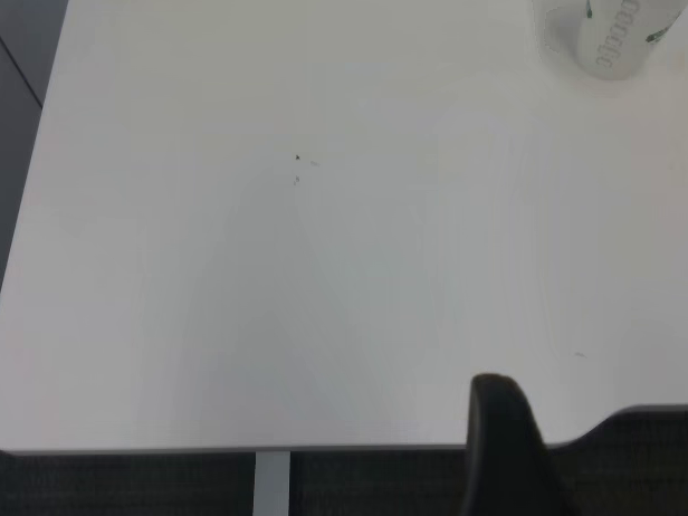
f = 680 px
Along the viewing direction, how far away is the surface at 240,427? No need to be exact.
The surface at 240,427 appears at a camera distance of 0.46 metres.

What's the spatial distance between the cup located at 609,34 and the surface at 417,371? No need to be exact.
The segment joining the cup located at 609,34 and the surface at 417,371 has a length of 0.31 metres.

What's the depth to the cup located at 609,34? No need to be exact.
Looking through the camera, the cup located at 609,34 is about 0.55 metres away.

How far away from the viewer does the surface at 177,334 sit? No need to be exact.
The surface at 177,334 appears at a camera distance of 0.50 metres.

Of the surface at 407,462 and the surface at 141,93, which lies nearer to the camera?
Between the surface at 407,462 and the surface at 141,93, the one more in the foreground is the surface at 141,93.

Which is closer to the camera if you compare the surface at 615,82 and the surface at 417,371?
Of the surface at 615,82 and the surface at 417,371, the one in front from the camera's view is the surface at 417,371.

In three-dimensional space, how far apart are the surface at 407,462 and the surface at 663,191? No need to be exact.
The direct distance between the surface at 407,462 and the surface at 663,191 works out to 0.93 metres.

